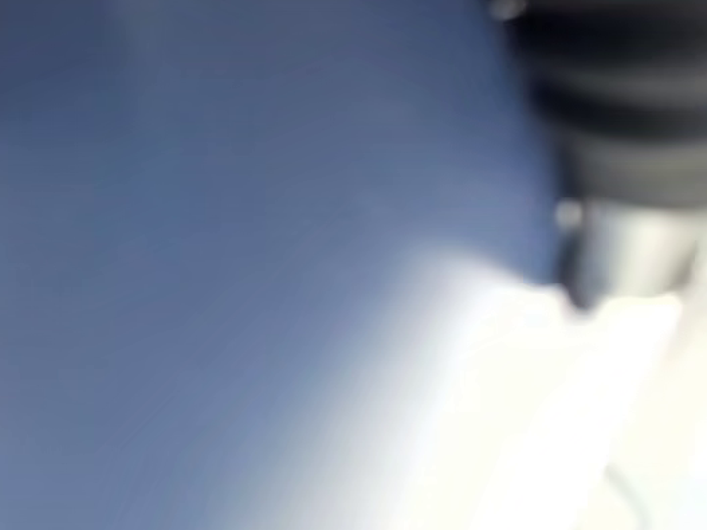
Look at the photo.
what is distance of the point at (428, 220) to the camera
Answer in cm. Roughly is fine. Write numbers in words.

twelve centimetres

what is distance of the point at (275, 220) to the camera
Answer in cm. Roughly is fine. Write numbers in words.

eleven centimetres

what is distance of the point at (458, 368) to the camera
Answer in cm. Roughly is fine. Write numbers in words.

thirteen centimetres

